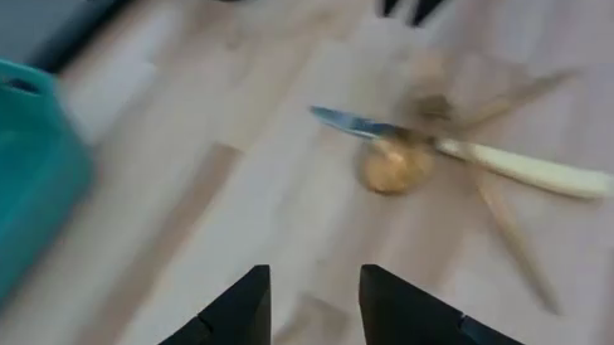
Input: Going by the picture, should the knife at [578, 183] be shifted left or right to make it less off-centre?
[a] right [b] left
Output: [b] left
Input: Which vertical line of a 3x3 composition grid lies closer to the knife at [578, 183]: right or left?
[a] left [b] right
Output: [b] right
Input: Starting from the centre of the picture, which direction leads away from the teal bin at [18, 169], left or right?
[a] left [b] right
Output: [b] right
